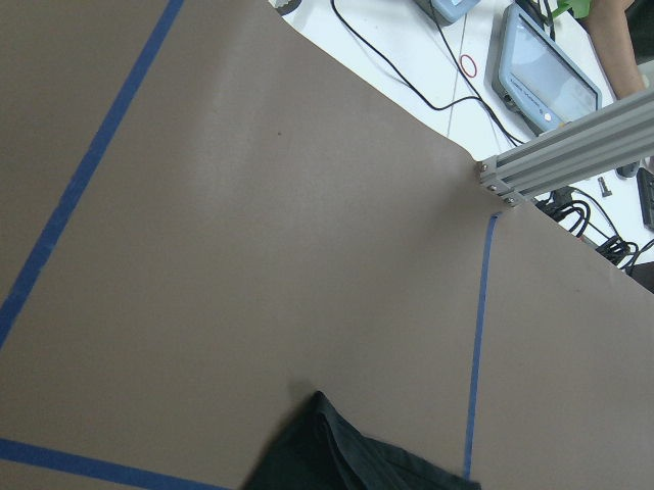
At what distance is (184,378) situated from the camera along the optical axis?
32.7cm

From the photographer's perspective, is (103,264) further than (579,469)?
No

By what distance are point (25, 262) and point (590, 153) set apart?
495mm

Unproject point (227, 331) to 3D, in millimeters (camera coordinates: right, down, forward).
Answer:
(-74, 62, 352)

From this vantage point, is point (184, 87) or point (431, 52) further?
point (431, 52)

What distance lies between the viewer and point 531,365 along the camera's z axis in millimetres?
541

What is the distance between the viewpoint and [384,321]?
437 millimetres

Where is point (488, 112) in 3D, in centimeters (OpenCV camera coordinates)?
(27.5, -23.0, 80.9)

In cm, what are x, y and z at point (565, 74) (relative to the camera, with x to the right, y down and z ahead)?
(47.7, -34.8, 94.9)

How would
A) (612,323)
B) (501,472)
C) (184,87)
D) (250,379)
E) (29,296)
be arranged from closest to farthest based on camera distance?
(29,296), (250,379), (184,87), (501,472), (612,323)

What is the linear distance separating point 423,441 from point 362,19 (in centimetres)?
56.6

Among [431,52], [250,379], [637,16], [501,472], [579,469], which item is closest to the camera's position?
[250,379]

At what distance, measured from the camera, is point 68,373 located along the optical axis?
11.39 inches

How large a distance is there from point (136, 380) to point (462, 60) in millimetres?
728

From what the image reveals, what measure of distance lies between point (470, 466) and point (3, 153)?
45.8cm

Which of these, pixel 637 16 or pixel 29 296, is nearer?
pixel 29 296

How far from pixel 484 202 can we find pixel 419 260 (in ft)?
0.461

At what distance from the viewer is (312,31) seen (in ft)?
2.042

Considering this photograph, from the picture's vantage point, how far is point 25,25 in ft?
1.056

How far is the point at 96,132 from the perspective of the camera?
33.2 centimetres

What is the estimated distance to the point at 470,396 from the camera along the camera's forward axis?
47.4 cm

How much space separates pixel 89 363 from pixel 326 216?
22.2cm

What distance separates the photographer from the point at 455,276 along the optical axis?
0.504 meters
